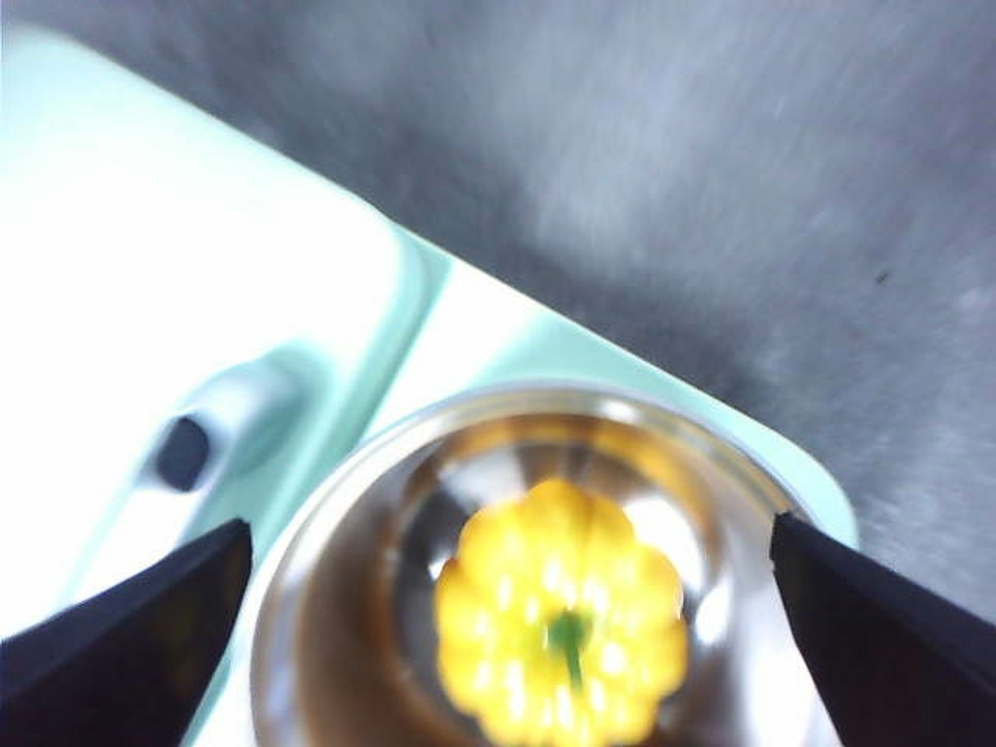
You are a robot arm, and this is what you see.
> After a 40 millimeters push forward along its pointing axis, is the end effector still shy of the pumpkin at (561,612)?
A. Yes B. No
A
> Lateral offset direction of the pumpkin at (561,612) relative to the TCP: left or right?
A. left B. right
B
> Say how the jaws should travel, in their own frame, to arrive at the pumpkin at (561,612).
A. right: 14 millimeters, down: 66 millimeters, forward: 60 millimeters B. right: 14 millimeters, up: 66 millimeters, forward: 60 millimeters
A
